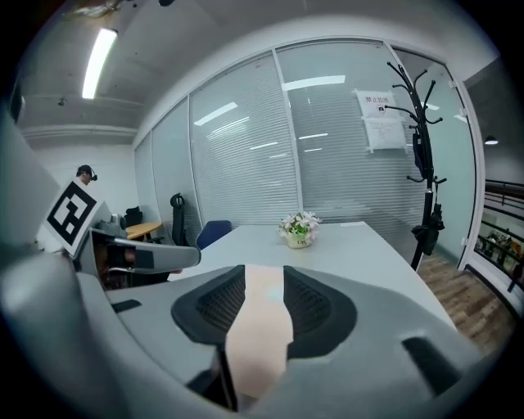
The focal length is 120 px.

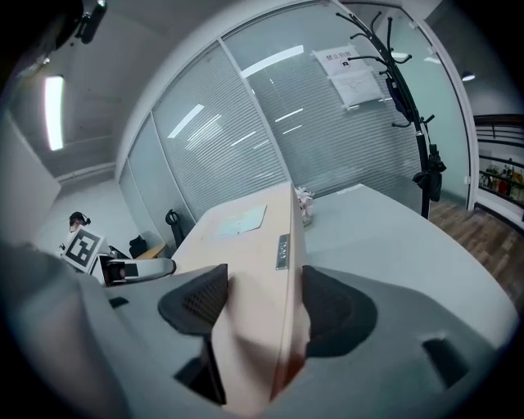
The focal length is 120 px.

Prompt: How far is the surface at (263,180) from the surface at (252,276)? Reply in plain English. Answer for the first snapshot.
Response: Just about 74.6cm.

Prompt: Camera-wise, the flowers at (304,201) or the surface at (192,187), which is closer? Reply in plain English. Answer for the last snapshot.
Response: The flowers at (304,201).

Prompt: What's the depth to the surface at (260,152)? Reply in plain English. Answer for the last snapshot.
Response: Roughly 83.0cm from the viewpoint.

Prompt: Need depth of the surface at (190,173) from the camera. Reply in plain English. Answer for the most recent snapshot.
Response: Approximately 106.3cm.

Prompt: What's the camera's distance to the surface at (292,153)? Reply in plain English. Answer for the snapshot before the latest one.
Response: It's roughly 84.0cm from the lens.

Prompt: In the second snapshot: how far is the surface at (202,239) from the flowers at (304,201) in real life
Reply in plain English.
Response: About 38.0cm.

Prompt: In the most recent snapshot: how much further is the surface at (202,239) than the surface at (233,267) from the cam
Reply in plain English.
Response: 4.4cm more distance.

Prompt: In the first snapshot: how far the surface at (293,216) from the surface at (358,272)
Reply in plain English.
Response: Close to 36.8cm.

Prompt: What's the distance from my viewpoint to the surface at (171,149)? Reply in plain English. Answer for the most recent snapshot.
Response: About 104.3cm from the camera.

